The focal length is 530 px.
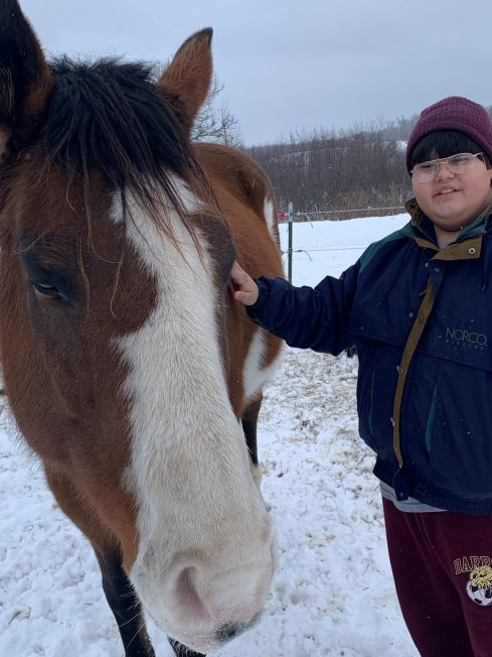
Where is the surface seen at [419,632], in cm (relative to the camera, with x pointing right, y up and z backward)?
(72, -127, -223)

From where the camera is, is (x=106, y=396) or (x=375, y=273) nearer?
(x=106, y=396)

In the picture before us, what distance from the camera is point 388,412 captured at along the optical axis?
74.3 inches

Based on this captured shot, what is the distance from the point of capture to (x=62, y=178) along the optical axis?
1528 millimetres

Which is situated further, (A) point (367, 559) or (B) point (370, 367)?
(A) point (367, 559)

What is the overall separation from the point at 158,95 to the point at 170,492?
1290 millimetres

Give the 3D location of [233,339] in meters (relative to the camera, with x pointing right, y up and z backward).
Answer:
(-0.06, -0.05, -2.64)

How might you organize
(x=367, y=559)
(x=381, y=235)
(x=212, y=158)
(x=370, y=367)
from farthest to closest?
(x=381, y=235)
(x=212, y=158)
(x=367, y=559)
(x=370, y=367)

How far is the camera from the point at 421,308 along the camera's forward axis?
1.77 meters

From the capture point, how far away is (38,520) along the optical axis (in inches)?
157

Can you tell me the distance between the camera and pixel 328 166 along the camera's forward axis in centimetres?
3576

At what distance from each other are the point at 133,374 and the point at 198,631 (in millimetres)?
649

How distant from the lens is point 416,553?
215cm

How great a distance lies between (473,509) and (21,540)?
3.22 meters

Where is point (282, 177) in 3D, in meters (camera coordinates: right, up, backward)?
(2.34, 9.79, -34.42)

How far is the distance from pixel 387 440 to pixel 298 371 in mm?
4976

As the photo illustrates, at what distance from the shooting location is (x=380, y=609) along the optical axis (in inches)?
120

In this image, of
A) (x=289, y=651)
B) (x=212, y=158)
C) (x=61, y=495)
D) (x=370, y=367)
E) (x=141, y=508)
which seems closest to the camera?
(x=141, y=508)

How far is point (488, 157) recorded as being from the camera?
1.76 metres

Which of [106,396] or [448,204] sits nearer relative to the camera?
[106,396]

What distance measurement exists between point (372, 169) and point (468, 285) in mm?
34301

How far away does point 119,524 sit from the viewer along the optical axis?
5.17ft

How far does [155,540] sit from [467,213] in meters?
1.36
